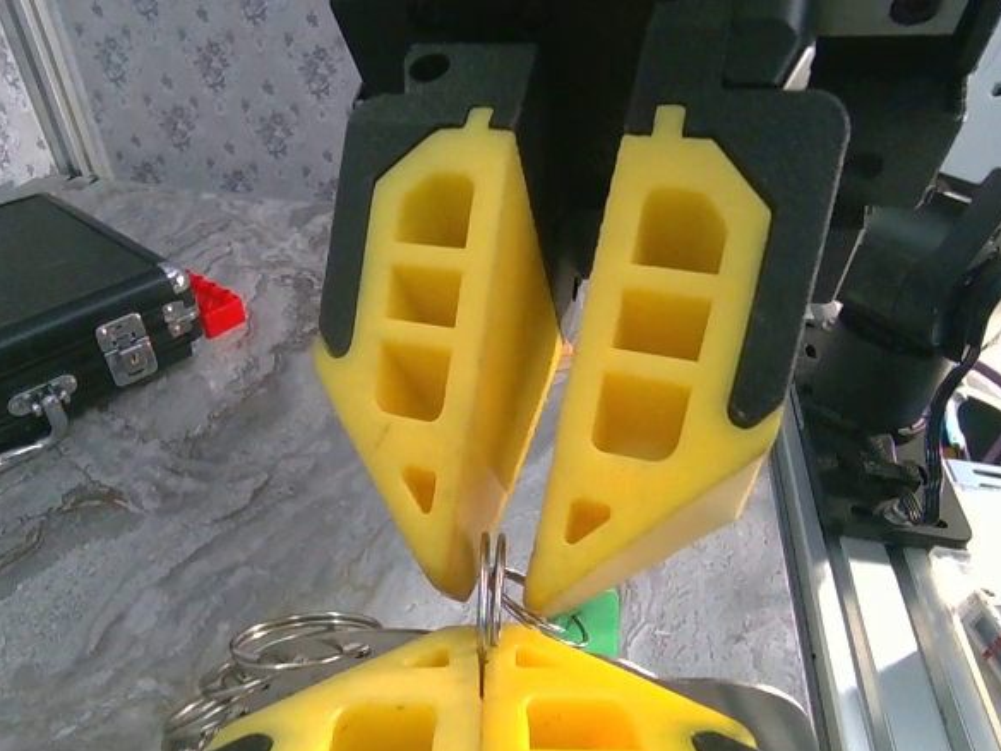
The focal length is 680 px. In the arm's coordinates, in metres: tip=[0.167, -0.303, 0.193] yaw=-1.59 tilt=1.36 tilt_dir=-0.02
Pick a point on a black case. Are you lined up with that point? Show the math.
Black case: pixel (26, 287)
Going straight down, the gripper lands at: (477, 665)
Gap right in the picture ≈ -0.263 m
Gap up in the picture ≈ 0.296 m
Picture right, in the arm's axes = (cos(yaw), sin(yaw)) = (cos(-1.59), sin(-1.59)) = (-0.019, -1.000)
Picture up, in the arm's axes = (-sin(yaw), cos(yaw)) = (1.000, -0.019)
Move = gap right × picture right + gap up × picture up = -0.263 × (-0.019, -1.000) + 0.296 × (1.000, -0.019) = (0.301, 0.257) m
New position = tip + move = (0.167, -0.303) + (0.301, 0.257) = (0.468, -0.046) m
Length of the move = √(0.301² + 0.257²) = 0.396 m
Lined up (within 0.02 m)? 0.396 ≥ 0.02, so no
